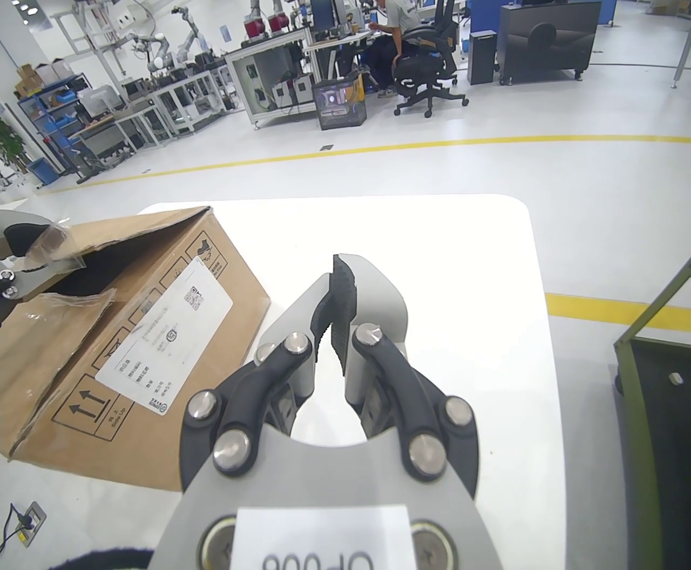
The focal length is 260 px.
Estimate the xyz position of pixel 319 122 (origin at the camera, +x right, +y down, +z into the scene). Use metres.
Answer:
(-0.168, -1.645, 2.744)

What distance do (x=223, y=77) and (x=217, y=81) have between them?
15.0cm

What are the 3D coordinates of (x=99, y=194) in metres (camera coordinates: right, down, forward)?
(-2.993, -1.029, 3.143)

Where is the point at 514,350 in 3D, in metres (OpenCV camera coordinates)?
(0.184, 0.077, 0.256)

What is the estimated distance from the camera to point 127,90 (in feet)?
14.063

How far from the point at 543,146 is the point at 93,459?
2368mm

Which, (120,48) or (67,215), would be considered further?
(120,48)

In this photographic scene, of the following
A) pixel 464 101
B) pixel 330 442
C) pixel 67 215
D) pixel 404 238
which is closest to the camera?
pixel 330 442

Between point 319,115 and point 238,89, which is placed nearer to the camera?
point 319,115

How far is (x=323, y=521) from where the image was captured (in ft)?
0.160

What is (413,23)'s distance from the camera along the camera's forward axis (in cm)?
250.0

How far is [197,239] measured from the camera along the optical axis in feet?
0.864

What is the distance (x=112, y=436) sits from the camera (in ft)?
0.600

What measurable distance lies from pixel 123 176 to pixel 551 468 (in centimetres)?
472.5

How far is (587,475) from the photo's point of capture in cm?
56.6

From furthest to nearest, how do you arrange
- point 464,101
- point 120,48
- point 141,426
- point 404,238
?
point 120,48 → point 464,101 → point 404,238 → point 141,426

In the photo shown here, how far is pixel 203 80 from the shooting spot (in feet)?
14.179

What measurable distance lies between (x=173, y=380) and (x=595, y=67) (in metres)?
4.501

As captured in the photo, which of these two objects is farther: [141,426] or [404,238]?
[404,238]

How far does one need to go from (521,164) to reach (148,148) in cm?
534.2

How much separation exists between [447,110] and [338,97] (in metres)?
1.079

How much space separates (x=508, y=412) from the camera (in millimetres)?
222

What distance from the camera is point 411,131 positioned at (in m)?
2.243
